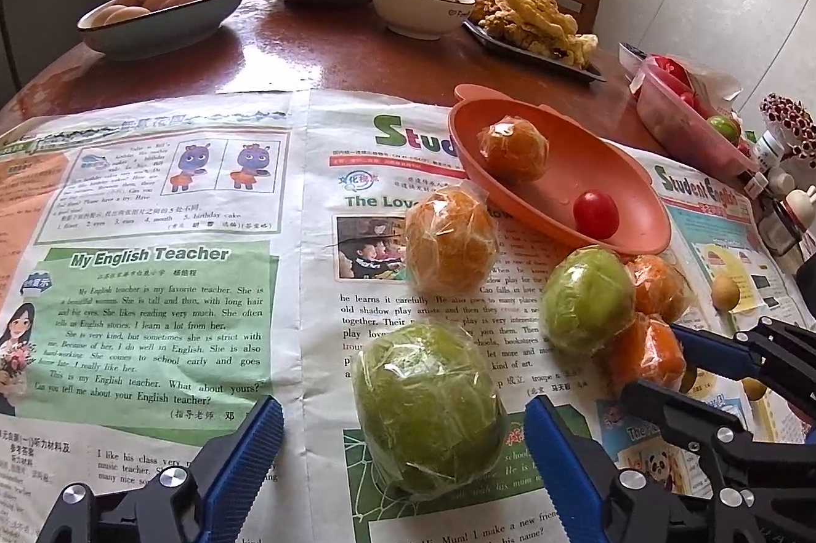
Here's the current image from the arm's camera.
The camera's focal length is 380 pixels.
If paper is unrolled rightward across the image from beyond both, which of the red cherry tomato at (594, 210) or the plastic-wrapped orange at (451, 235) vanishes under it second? The red cherry tomato.
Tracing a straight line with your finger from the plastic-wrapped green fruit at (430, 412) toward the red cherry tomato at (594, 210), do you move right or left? Right.
